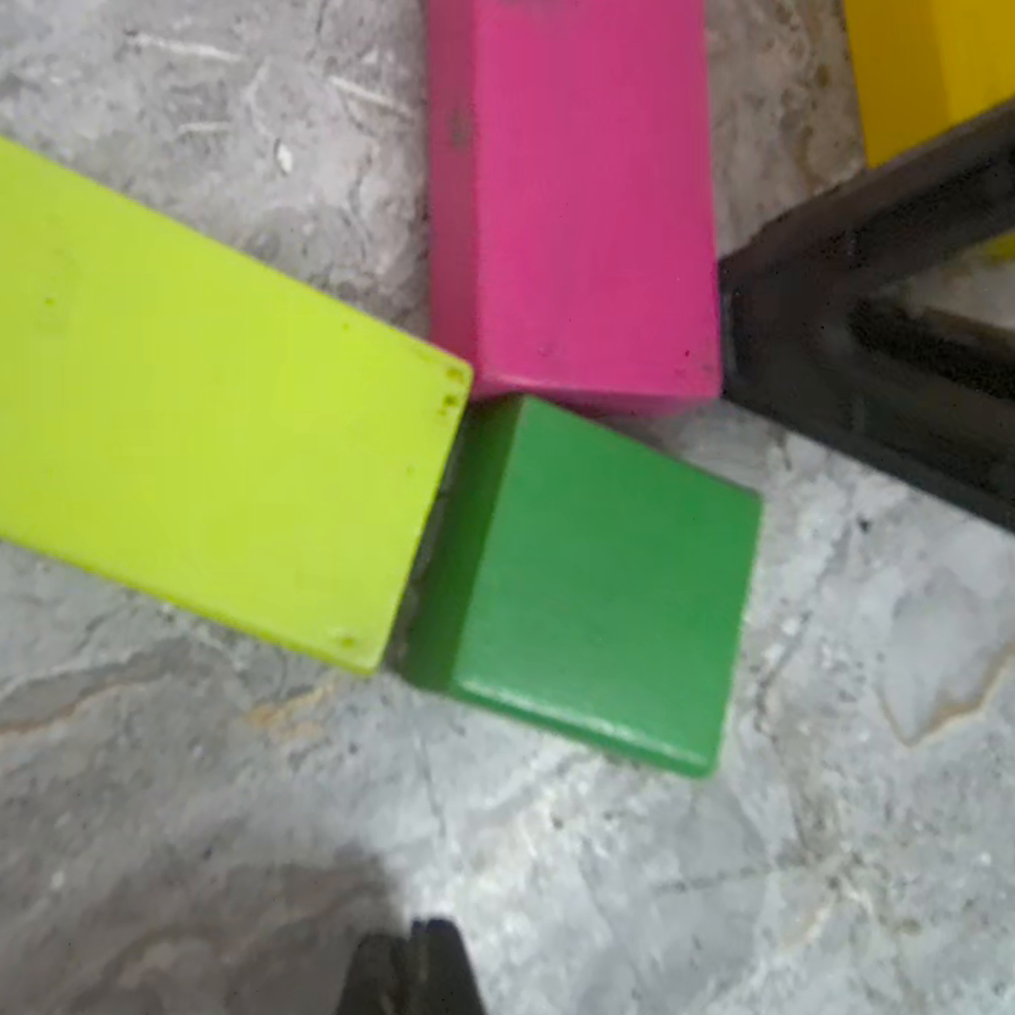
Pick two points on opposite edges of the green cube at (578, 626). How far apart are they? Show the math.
Real span ≈ 2.8 cm
Edge pixels: (543, 730), (641, 444)
Apparent span = √((641 − 543)² + (730 − 444)²) = 302 px
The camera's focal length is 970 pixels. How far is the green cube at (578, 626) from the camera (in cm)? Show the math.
Distance = focal length × real span / apparent span = 970 × 2.8 / 302 = 9.0 cm
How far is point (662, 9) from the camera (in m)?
0.104
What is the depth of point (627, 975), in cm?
10.6
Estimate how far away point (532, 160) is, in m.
0.097
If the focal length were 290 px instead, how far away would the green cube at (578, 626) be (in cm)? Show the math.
Distance = focal length × real span / apparent span = 290 × 2.8 / 302 = 2.7 cm
